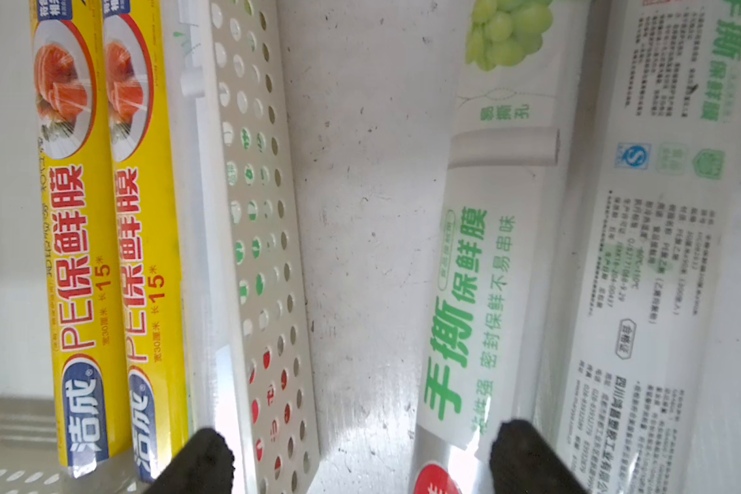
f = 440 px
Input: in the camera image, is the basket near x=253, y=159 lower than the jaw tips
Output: no
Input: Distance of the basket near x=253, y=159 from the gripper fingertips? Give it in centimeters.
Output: approximately 12.2 centimeters
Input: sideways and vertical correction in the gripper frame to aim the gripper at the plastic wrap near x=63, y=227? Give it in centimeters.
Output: left 15.4 centimeters, down 2.6 centimeters
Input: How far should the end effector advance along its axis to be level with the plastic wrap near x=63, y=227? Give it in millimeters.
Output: approximately 142 millimeters
